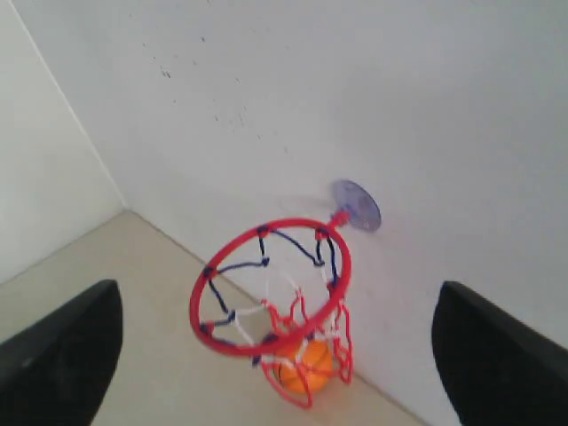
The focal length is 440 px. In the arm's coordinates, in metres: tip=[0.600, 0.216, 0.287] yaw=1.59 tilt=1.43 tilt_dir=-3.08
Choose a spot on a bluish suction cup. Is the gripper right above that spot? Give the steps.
Bluish suction cup: pixel (357, 207)
Going straight down, the gripper lands: below the picture
Error right in the picture ≈ 0.031 m
Error up in the picture ≈ 0.146 m
Picture right, in the arm's axes = (cos(yaw), sin(yaw)) = (cos(1.59), sin(1.59)) = (-0.019, 1.000)
Picture up, in the arm's axes = (-sin(yaw), cos(yaw)) = (-1.000, -0.019)
Move = error right · picture right + error up · picture up = 0.031 · (-0.019, 1.000) + 0.146 · (-1.000, -0.019) = (-0.147, 0.028) m
New position = tip + move = (0.600, 0.216) + (-0.147, 0.028) = (0.453, 0.244) m
Distance to move = √((-0.147)² + 0.028²) = 0.150 m
Lined up (within 0.02 m)? 0.150 ≥ 0.02, so no
